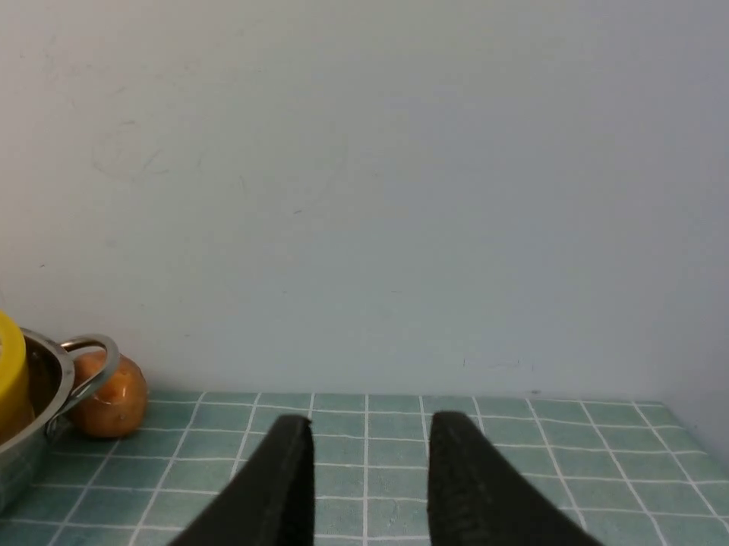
From the camera's viewpoint, the farther of pixel (21, 477) and pixel (203, 436) is pixel (203, 436).
Pixel (50, 67) and pixel (472, 72) sit about 32.4 cm from each other.
The z-distance from the camera to pixel (50, 67) is 53.1 cm.
The camera's distance to pixel (599, 92) comes out to 53.7 cm.
Pixel (238, 126) and pixel (203, 436) are 24.7 cm apart.
The actual distance between pixel (21, 477) and pixel (599, 92) is close to 48.7 cm.
The distance from the camera to pixel (238, 126) is 54.7 cm.
